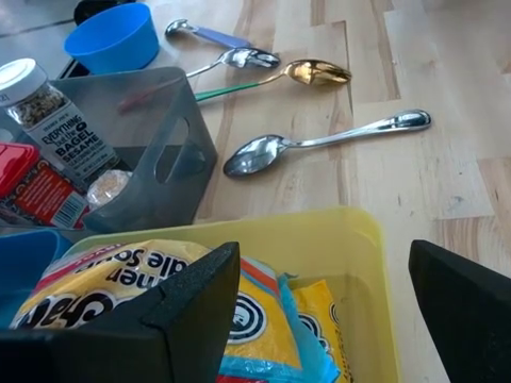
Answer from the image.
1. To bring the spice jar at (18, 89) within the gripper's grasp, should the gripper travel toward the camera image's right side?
No.
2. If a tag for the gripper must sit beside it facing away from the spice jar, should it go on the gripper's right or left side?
Right.
